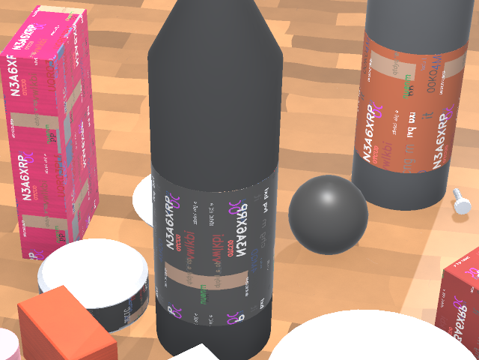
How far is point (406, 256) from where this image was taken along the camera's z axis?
0.899 meters

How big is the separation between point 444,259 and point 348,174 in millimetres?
147

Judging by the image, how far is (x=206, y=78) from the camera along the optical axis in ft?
2.149

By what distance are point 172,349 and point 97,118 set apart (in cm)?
36.1

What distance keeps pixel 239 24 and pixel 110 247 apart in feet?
0.857

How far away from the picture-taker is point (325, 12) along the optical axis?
4.291 ft

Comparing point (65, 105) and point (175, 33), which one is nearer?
point (175, 33)

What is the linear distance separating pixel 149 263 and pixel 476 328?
0.273 meters

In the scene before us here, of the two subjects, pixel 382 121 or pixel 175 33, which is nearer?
pixel 175 33

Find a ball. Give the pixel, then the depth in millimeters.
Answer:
(328, 214), 857 millimeters

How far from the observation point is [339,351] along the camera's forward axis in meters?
0.792

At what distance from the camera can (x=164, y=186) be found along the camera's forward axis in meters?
0.714

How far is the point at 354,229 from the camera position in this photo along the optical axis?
0.865 meters

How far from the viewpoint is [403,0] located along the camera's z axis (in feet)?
2.789

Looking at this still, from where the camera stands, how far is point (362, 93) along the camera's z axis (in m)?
0.928

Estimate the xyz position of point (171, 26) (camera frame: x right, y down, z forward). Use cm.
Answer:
(-4.2, -9.6, 66.7)

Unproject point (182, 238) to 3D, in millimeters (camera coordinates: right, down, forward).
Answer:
(-39, 39, 725)

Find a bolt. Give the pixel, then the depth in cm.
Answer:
(461, 203), 94.5 cm

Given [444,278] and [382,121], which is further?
[382,121]
